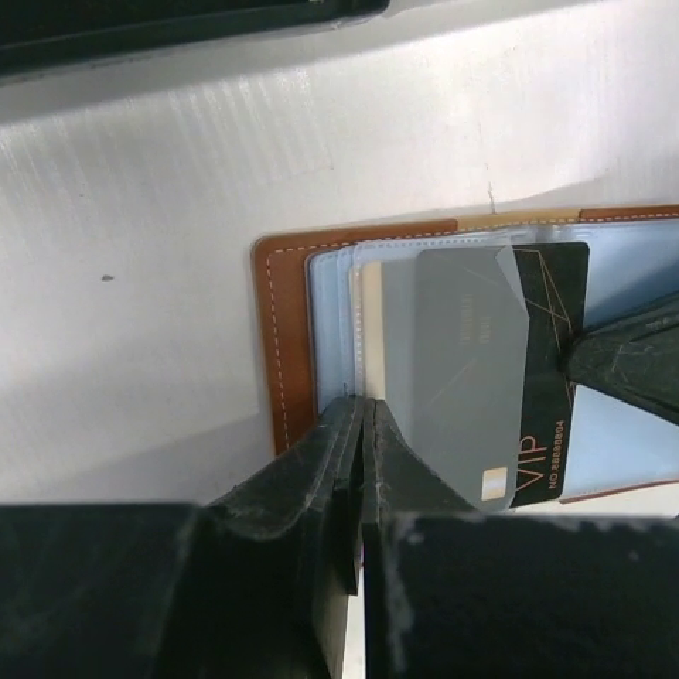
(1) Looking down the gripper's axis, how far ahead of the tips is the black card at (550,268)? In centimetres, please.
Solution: 4
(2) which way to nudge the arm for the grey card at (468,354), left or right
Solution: right
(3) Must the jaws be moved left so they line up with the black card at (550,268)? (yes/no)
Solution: no
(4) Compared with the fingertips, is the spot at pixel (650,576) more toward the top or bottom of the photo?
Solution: bottom
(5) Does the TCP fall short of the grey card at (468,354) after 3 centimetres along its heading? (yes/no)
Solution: no
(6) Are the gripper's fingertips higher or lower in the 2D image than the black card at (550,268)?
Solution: lower
